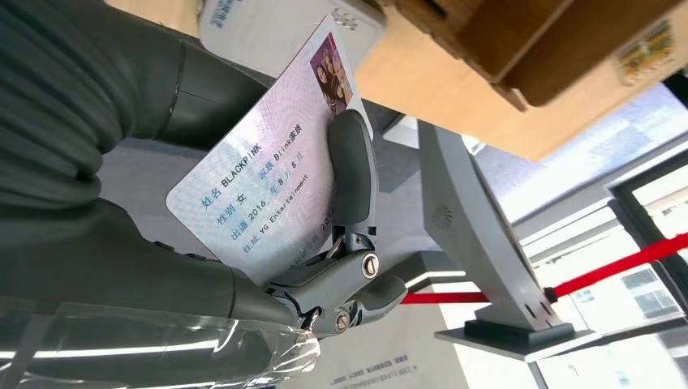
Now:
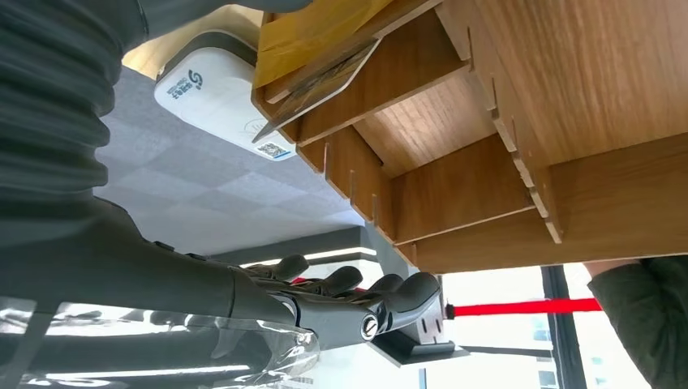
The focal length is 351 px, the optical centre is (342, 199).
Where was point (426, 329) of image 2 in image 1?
[534, 314]
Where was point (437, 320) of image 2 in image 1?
[543, 303]
